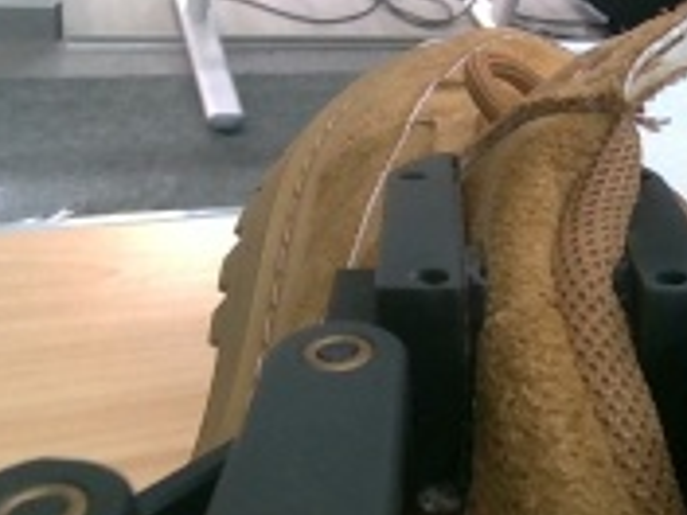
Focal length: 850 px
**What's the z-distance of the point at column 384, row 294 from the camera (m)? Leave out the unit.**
0.08

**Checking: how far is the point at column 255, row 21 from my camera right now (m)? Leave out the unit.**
1.92

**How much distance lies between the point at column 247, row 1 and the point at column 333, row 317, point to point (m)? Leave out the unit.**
1.98

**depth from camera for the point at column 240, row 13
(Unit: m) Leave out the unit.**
1.93

